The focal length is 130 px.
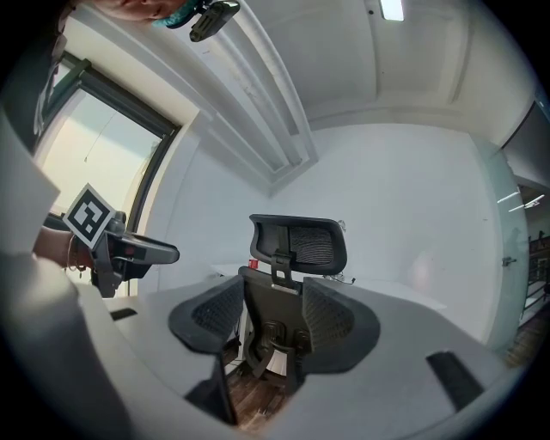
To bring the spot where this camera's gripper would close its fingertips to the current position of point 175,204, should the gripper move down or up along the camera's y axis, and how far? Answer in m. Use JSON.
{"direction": "up", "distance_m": 0.114}

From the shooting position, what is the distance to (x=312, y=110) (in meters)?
1.680

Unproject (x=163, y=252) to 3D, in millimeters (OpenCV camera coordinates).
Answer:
(-175, 56, 162)

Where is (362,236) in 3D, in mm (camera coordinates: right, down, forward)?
(689, 164, 917)

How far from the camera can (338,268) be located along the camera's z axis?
340 mm

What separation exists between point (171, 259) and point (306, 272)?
0.339m

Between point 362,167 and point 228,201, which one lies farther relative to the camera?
point 362,167

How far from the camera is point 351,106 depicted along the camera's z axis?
1.408m

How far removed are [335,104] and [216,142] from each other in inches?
76.11

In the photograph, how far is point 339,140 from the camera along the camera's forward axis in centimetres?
123.8

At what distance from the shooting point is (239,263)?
1.024 metres

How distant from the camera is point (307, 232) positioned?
35.9 cm

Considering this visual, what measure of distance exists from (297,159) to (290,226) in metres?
1.193

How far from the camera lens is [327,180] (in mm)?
1184

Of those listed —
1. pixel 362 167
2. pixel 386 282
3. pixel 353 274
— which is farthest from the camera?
pixel 362 167

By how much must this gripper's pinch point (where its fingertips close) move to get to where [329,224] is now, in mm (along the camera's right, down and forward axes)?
(143, -32, 207)

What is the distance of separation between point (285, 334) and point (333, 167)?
4.524 ft

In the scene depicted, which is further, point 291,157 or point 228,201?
point 291,157

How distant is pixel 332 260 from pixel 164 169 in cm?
81.7

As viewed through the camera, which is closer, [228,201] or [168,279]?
[168,279]

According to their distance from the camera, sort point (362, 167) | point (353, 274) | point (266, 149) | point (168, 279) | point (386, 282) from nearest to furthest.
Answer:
point (168, 279) < point (386, 282) < point (353, 274) < point (362, 167) < point (266, 149)

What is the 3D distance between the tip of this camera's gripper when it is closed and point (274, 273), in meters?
0.290

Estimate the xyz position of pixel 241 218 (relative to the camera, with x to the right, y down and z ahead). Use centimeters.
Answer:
(-28.5, 2.0, 107.0)

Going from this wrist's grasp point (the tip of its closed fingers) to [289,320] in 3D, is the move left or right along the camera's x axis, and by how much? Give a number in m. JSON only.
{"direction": "right", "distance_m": 0.067}

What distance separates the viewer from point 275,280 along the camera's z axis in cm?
38.5

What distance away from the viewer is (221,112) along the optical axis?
820 mm

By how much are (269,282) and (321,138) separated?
1585 millimetres
